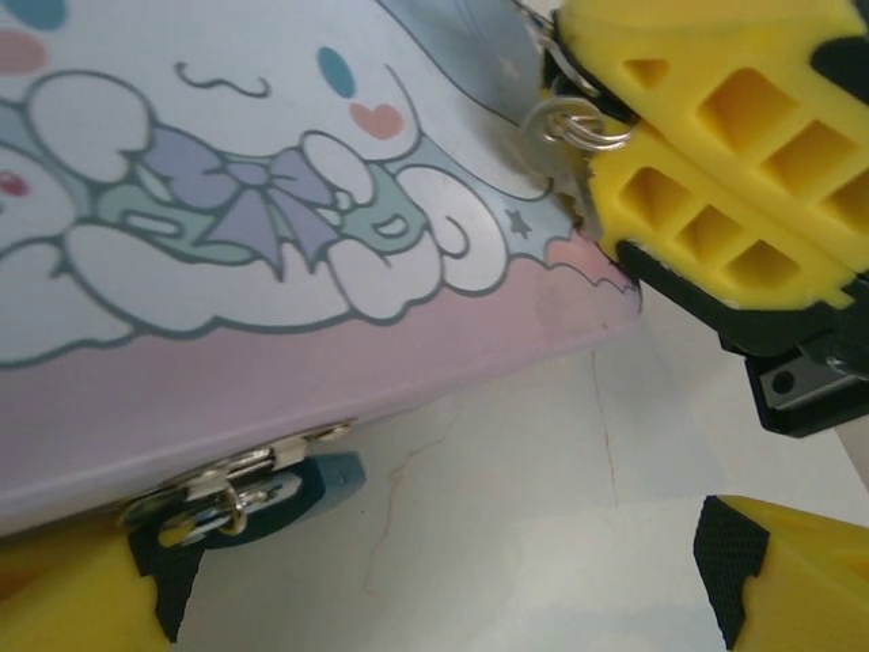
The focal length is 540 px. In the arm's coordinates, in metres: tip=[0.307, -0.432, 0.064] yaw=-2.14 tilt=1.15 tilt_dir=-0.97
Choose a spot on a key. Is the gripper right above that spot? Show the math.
Key: pixel (556, 169)
Where the gripper would land: (317, 554)
Gap right in the image ≈ -0.003 m
Gap up in the image ≈ 0.055 m
Image right, in the arm's axes = (cos(yaw), sin(yaw)) = (cos(-2.14), sin(-2.14)) = (-0.539, -0.842)
Image up, in the arm's axes = (-sin(yaw), cos(yaw)) = (0.842, -0.539)
Move = gap right × image right + gap up × image up = -0.003 × (-0.539, -0.842) + 0.055 × (0.842, -0.539) = (0.048, -0.027) m
New position = tip + move = (0.307, -0.432) + (0.048, -0.027) = (0.355, -0.459) m
Length of the move = √(0.048² + (-0.027)²) = 0.055 m
Lined up (within 0.02 m)? 0.055 ≥ 0.02, so no
